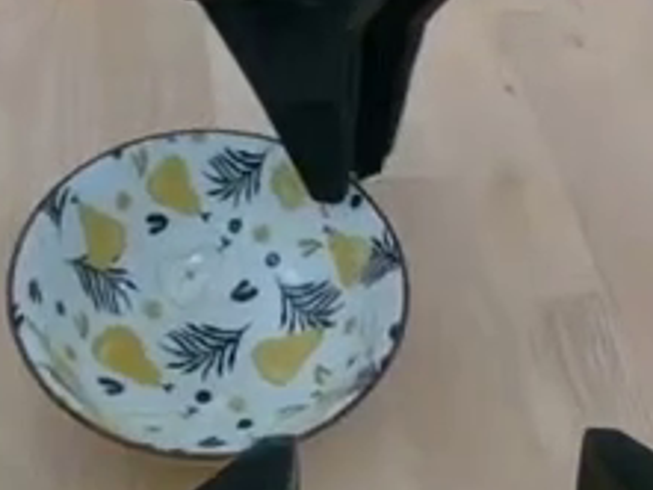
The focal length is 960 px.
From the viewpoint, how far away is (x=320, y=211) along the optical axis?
32.8 centimetres

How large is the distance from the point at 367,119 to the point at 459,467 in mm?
122

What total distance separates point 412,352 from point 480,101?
0.448 feet

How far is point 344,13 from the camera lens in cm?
27.5

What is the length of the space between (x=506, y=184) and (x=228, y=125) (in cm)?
11.8

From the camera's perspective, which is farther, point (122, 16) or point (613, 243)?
point (122, 16)

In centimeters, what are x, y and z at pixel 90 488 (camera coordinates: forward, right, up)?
(30.0, -7.5, -7.8)

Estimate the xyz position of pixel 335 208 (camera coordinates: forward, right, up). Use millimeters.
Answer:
(325, 3, 12)

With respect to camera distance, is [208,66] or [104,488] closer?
[104,488]

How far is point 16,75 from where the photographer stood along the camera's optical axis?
0.406 m

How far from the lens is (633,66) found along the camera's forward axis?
1.484ft

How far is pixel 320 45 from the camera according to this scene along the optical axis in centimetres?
28.3

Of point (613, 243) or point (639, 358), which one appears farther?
point (613, 243)

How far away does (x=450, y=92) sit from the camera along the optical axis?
42.8 cm

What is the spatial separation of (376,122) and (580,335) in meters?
0.113

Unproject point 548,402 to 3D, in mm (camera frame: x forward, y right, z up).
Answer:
(337, 79, -57)

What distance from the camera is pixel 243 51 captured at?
0.294m

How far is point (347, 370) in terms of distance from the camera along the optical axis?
0.302 m

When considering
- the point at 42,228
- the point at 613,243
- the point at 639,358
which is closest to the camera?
the point at 42,228

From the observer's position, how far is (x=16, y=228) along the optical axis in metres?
0.358

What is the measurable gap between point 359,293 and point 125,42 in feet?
0.596

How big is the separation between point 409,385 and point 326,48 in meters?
0.123

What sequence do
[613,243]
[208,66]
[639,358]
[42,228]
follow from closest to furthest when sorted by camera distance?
[42,228], [639,358], [613,243], [208,66]
